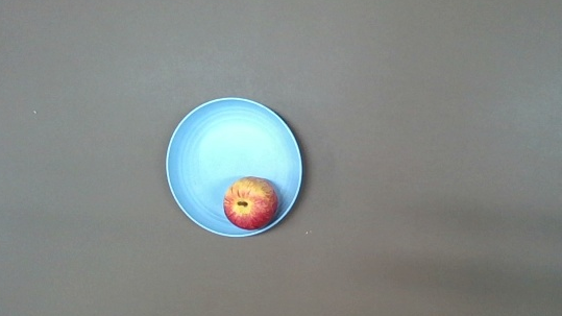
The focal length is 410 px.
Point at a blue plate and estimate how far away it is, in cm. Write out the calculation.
Location: (231, 138)
Endpoints: (234, 98), (234, 236)
Size in the image = 236 - 98 = 138 px
True size ≈ 19.9 cm
Distance = focal length · true size / size in the image = 410 · 19.9 / 138 = 59.1 cm
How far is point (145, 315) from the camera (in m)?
0.653
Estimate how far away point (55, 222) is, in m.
0.638
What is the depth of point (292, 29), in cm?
56.8
